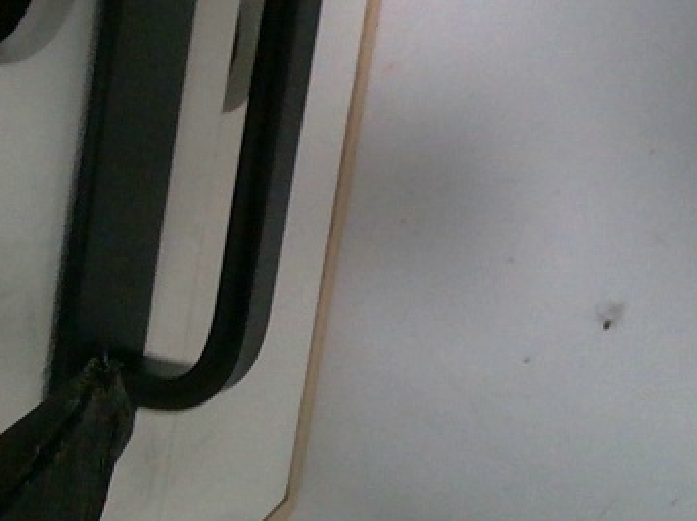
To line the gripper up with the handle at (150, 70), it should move 0.048 metres left and 0.015 metres up.
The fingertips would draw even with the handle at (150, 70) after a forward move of 0.065 metres.
